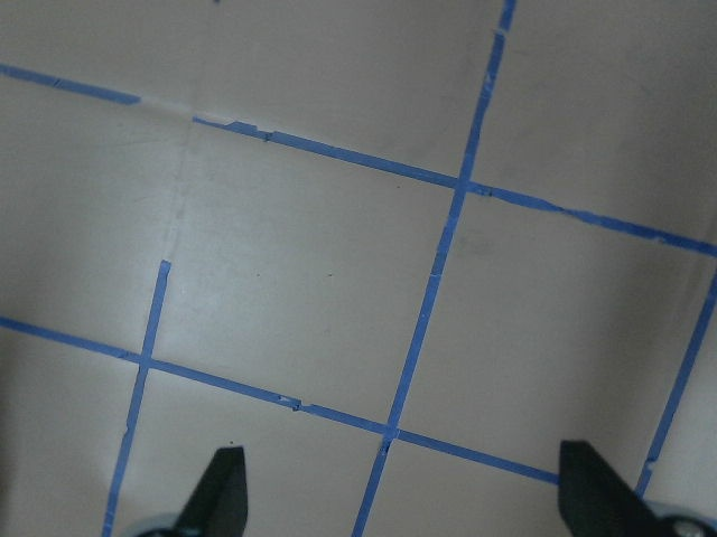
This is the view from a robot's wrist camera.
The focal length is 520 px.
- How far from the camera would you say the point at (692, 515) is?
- Maybe 48.4 cm.
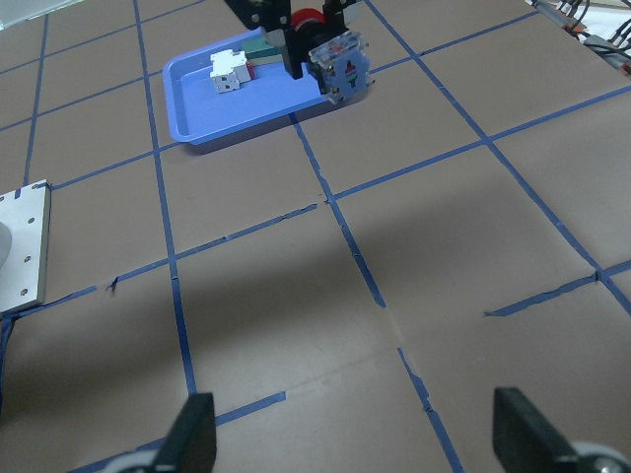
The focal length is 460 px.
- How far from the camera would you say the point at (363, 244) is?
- Maybe 59.6 cm.
